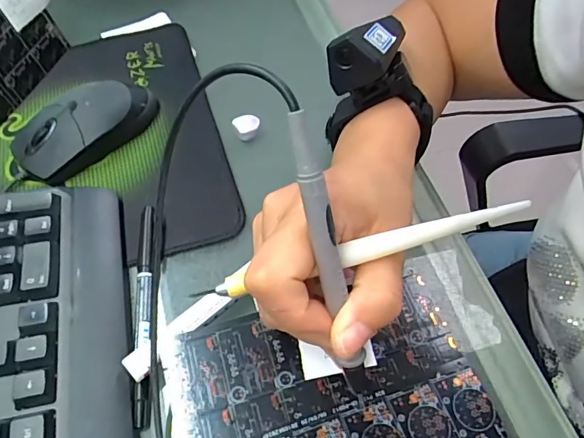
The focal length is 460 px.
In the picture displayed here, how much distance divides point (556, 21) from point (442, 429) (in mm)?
244

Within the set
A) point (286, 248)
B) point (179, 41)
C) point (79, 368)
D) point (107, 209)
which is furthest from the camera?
point (179, 41)

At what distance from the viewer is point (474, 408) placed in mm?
220

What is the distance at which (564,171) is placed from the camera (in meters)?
0.602

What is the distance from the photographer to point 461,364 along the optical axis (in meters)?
0.233

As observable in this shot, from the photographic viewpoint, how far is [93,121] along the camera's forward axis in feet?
1.108

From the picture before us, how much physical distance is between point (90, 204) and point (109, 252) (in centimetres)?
3.9

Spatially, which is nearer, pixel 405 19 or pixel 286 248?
pixel 286 248

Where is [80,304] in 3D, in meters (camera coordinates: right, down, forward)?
(-0.126, 0.051, 0.272)

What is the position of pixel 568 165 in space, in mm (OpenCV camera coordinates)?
(362, -70, 597)

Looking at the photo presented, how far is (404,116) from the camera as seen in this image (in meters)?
0.278

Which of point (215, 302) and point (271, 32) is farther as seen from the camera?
point (271, 32)

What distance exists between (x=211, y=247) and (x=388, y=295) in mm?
162

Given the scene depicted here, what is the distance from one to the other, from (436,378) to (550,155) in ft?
1.551

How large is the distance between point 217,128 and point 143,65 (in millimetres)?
109

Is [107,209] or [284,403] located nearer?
[284,403]

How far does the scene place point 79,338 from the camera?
260mm

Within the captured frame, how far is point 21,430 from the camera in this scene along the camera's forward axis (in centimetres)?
22.1

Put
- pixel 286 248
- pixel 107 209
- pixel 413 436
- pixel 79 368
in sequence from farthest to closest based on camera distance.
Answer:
pixel 107 209
pixel 79 368
pixel 413 436
pixel 286 248

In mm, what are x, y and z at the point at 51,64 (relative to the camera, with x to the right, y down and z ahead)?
(-220, -141, 417)

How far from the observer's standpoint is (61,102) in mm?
340

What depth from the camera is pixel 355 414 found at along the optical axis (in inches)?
8.63

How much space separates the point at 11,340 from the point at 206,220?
5.38 inches
